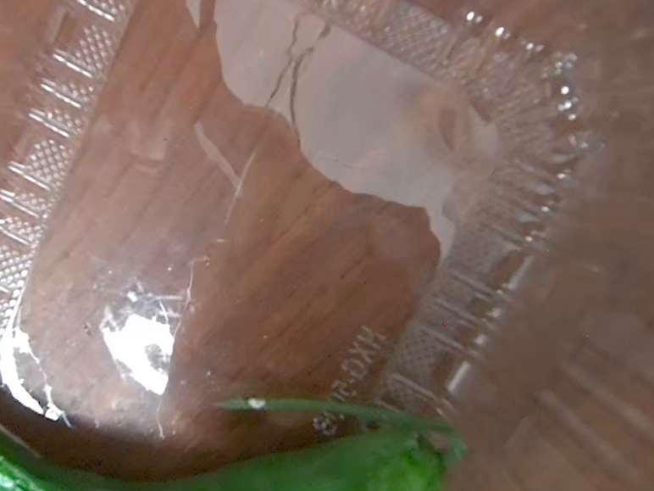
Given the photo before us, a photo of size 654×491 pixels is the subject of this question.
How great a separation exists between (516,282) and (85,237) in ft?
0.273

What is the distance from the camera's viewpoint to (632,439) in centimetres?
12.5

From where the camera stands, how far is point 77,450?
114 millimetres

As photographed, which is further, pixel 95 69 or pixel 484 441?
pixel 484 441

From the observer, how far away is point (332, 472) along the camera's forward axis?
0.107 m

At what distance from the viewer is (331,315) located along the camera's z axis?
0.113m

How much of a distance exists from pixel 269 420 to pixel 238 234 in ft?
0.121

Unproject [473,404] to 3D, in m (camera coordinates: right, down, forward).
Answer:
(0.028, 0.030, 0.120)

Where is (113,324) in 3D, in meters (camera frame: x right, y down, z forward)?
(-0.043, 0.015, 0.109)

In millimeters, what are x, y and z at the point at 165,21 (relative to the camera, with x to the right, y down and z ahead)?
(-29, -38, 99)

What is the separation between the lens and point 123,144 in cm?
10.3

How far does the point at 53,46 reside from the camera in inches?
3.86

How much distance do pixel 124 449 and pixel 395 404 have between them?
5.7cm

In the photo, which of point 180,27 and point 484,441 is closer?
point 180,27

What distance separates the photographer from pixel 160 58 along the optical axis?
0.330 feet

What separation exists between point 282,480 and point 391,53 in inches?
2.99

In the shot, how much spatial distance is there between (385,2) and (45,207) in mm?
72

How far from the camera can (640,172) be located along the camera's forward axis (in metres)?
0.114

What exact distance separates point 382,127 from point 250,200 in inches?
1.07

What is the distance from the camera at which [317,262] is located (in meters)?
0.111
